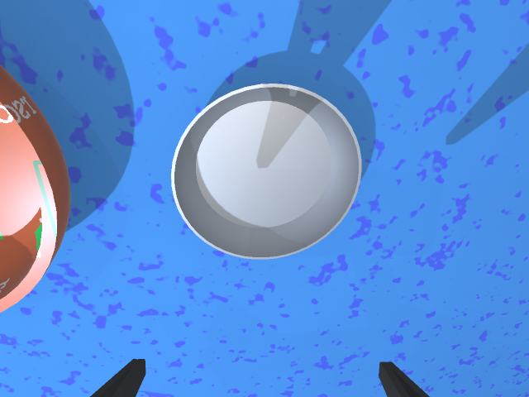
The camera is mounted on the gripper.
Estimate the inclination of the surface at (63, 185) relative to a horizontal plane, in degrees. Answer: 83°
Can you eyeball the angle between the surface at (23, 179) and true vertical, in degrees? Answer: 90°
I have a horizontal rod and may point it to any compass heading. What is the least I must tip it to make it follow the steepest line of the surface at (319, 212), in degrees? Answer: 53°
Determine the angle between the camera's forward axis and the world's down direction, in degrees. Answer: 29°
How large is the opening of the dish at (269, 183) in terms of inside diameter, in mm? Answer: 68 mm
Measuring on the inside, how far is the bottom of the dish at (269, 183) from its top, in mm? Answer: 12 mm
